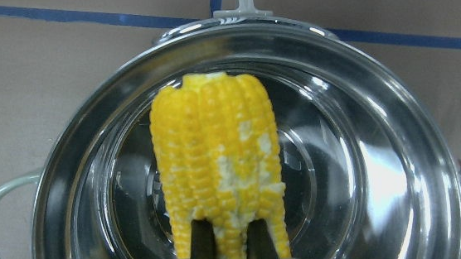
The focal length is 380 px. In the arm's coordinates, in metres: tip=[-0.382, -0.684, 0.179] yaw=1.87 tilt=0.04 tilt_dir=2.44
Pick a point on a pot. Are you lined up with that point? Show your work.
Pot: pixel (370, 170)
Spot straight below the gripper: (227, 243)
Offset right in the image ≈ 0.102 m
Offset up in the image ≈ 0.008 m
Image right, in the arm's axes = (cos(yaw), sin(yaw)) = (cos(1.87), sin(1.87)) = (-0.295, 0.956)
Image up, in the arm's axes = (-sin(yaw), cos(yaw)) = (-0.956, -0.295)
Move = offset right × image right + offset up × image up = 0.102 × (-0.295, 0.956) + 0.008 × (-0.956, -0.295) = (-0.038, 0.095) m
Target = tip + move = (-0.382, -0.684) + (-0.038, 0.095) = (-0.420, -0.589) m
Length of the move = √((-0.038)² + 0.095²) = 0.102 m
Lined up (within 0.02 m)? 0.102 ≥ 0.02, so no
